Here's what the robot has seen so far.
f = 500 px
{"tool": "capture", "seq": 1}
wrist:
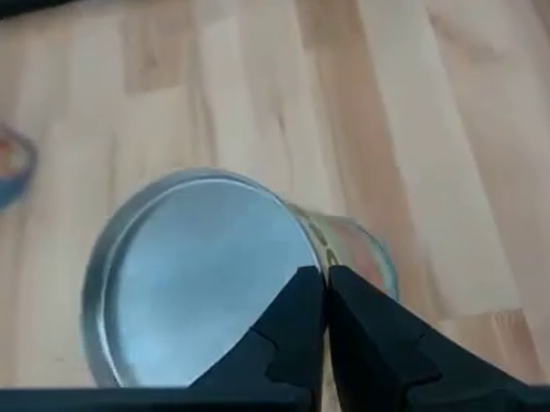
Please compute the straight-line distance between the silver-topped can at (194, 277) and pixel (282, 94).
22.3 cm
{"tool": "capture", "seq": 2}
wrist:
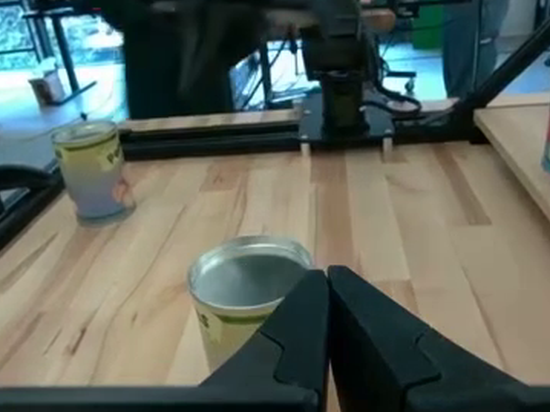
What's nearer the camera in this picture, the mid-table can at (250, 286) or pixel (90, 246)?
the mid-table can at (250, 286)
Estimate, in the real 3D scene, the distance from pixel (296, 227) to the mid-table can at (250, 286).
23.7 cm
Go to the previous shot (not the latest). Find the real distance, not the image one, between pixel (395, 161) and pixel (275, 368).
24.9 cm
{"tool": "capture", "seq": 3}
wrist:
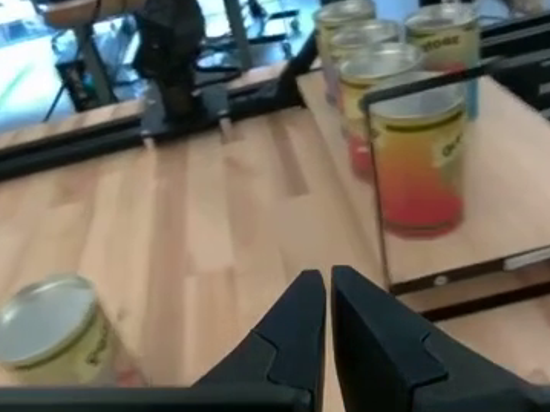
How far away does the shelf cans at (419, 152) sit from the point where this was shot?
31.3 cm
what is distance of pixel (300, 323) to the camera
7.7 cm
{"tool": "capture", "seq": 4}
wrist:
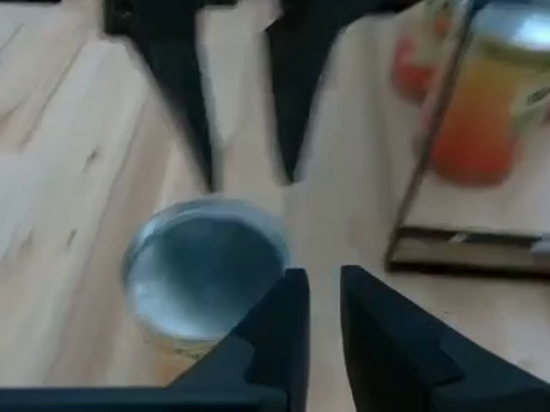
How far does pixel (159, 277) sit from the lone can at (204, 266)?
1.8 cm
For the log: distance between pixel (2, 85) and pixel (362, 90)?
31.3 cm
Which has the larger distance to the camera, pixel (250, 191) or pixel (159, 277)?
pixel (250, 191)
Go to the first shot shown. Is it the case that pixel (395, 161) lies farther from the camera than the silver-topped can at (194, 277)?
yes
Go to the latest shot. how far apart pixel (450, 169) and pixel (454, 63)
10.3 cm
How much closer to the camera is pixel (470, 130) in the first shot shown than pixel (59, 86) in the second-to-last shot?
323.7 cm
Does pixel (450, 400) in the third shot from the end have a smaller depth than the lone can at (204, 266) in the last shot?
yes
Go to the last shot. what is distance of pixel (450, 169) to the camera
29.8 cm
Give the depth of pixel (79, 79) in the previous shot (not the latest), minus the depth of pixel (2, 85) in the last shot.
203.6 cm
